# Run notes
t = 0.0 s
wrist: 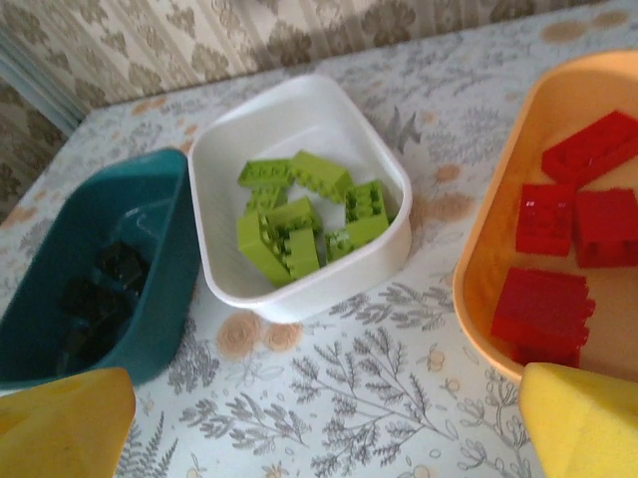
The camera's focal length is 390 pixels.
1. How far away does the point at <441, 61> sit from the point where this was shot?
The camera is 0.436 meters from the point at <441, 61>.
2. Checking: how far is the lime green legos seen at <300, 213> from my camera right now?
Estimated at 0.330 meters.
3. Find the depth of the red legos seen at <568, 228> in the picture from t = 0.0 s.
About 0.249 meters.
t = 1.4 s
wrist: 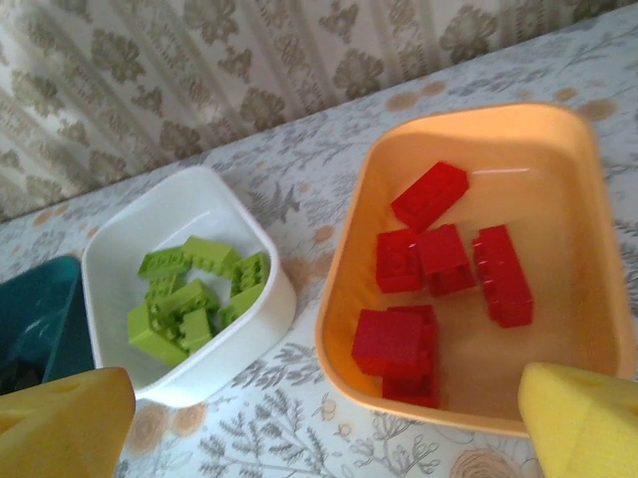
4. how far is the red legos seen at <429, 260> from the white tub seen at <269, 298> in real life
About 0.119 meters, straight-line.
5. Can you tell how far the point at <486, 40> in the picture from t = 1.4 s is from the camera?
I'd estimate 0.480 meters.
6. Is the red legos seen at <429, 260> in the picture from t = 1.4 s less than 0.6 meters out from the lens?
Yes
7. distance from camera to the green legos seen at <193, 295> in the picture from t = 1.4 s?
0.347 meters or so.
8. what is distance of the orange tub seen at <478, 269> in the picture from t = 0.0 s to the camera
Depth: 0.233 meters.
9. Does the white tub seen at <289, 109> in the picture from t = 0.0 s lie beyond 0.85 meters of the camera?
No
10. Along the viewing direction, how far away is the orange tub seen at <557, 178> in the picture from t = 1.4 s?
The depth is 0.308 meters.
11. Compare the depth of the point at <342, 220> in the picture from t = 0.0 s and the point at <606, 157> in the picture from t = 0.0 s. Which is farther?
The point at <342, 220> in the picture from t = 0.0 s is further away.
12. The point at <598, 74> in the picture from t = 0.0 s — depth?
The camera is 0.274 meters from the point at <598, 74> in the picture from t = 0.0 s.
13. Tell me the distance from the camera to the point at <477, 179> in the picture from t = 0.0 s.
Roughly 0.329 meters.
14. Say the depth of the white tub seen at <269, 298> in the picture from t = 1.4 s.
Maybe 0.284 meters.
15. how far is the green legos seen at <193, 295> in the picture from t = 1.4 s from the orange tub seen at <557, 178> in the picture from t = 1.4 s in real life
0.320 meters
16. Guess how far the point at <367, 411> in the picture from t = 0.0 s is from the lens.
I'd estimate 0.255 meters.
